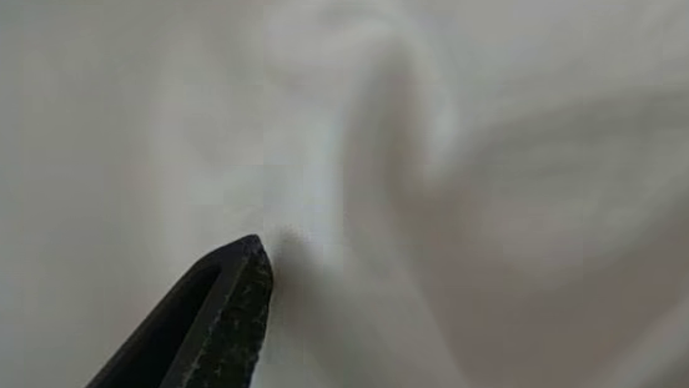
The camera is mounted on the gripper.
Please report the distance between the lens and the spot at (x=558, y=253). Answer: About 129 mm from the camera.
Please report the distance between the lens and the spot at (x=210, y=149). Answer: About 146 mm from the camera.
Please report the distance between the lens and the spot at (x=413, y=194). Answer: About 132 mm from the camera.
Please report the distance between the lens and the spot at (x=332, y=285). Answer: About 128 mm from the camera.
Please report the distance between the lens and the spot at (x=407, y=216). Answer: About 132 mm from the camera.
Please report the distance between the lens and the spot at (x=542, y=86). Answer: About 126 mm from the camera.
